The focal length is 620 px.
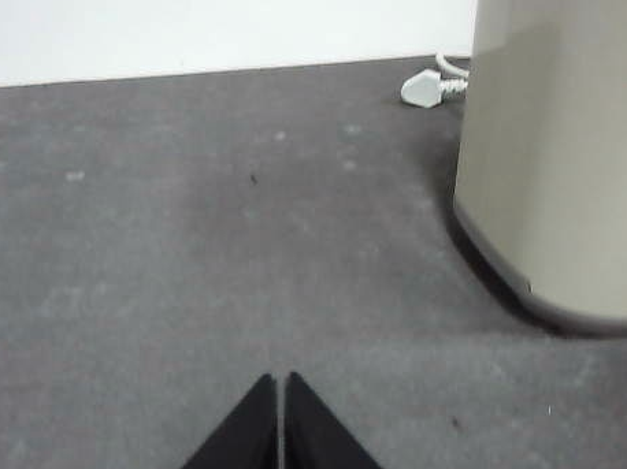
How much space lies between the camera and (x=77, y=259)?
1.275ft

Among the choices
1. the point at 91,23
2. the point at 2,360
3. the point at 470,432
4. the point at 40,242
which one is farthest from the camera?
the point at 91,23

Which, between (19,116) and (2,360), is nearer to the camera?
(2,360)

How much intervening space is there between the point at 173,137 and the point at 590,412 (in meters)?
0.41

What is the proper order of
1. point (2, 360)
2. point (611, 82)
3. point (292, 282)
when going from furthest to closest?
point (292, 282), point (2, 360), point (611, 82)

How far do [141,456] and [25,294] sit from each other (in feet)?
0.49

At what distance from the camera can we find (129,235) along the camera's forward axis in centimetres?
41.2

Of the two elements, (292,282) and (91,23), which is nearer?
(292,282)

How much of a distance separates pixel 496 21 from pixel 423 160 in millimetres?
202

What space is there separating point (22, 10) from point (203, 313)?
1.595ft

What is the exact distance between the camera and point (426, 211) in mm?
432

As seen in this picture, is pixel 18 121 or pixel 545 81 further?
pixel 18 121

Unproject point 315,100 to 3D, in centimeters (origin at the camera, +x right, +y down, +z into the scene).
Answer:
(0.2, -13.5, 62.6)

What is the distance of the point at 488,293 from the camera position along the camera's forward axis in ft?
1.16

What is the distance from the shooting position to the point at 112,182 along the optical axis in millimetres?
478

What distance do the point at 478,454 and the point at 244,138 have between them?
36.1 cm

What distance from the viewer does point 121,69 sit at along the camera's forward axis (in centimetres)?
69.9

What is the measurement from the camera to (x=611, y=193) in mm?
267

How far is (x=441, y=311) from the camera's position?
1.115 feet

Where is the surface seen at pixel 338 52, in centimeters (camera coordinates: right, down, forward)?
(2.9, -21.4, 73.5)

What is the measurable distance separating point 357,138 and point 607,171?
0.30 meters

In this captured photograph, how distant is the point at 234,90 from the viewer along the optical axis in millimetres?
657

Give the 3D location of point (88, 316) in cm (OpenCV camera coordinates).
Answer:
(-12.5, 4.6, 34.0)
